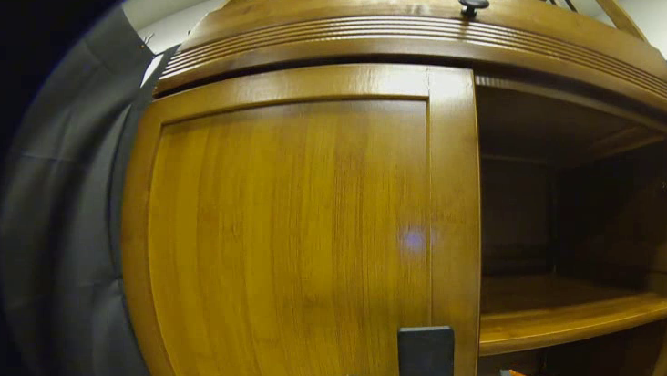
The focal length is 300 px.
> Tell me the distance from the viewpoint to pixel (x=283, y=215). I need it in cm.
18.6 centimetres
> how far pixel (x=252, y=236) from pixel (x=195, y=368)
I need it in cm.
13.8 centimetres
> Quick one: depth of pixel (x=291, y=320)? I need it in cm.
17.3 centimetres
